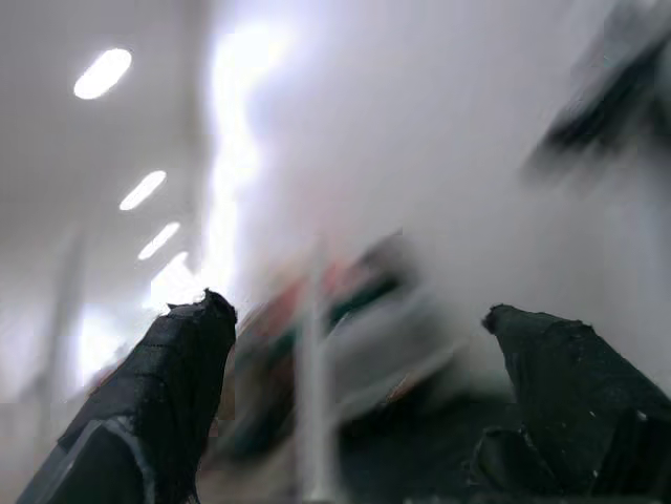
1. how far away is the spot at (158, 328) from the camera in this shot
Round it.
8cm
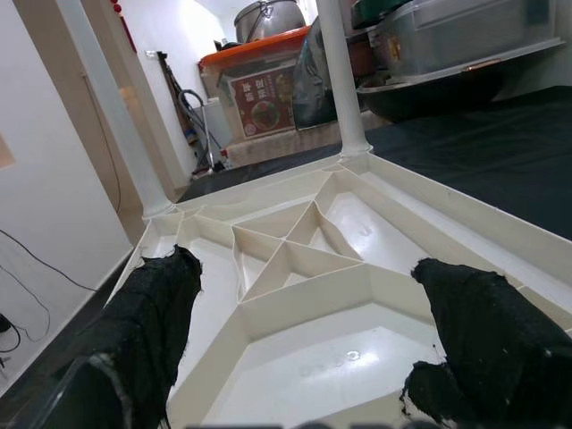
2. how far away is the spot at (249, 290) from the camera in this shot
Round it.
28cm
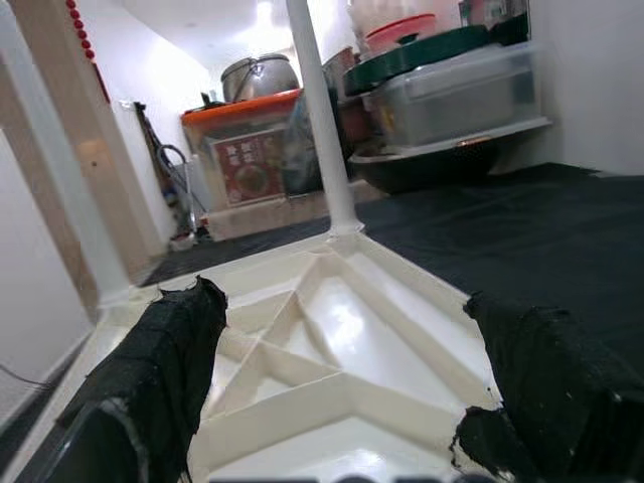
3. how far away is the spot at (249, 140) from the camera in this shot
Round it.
114cm
